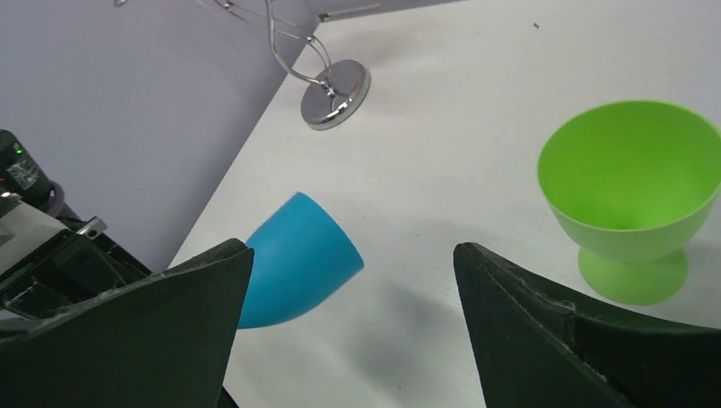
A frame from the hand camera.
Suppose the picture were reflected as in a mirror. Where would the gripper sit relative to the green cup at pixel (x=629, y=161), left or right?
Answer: right
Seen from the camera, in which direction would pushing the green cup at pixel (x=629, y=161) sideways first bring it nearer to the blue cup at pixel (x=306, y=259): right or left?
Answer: left
